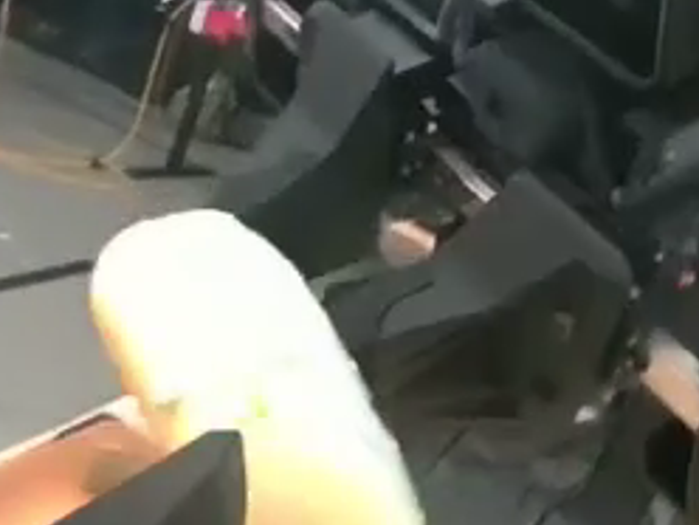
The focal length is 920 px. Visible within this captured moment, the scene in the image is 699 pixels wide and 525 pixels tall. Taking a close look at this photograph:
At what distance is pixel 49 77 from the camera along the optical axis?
543.0cm

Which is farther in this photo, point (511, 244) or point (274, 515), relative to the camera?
point (511, 244)

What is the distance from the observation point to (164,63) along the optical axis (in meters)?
5.309

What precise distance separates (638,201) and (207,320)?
9.5 centimetres

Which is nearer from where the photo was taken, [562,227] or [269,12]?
[562,227]

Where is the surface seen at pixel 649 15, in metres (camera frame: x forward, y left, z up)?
(0.170, -0.056, 0.046)

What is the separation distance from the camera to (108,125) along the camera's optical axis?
543.0cm

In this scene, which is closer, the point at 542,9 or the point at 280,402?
the point at 280,402

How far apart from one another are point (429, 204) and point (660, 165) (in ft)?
0.180

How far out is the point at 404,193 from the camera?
0.219 m

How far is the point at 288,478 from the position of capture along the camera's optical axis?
146 mm

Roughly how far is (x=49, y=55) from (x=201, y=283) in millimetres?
5646

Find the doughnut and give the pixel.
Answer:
[252,450]

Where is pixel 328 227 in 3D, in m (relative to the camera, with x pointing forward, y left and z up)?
(0.207, 0.004, 0.008)

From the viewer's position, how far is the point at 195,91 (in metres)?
5.364

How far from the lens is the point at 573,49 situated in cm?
19.8

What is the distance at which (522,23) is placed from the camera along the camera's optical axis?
0.205 m
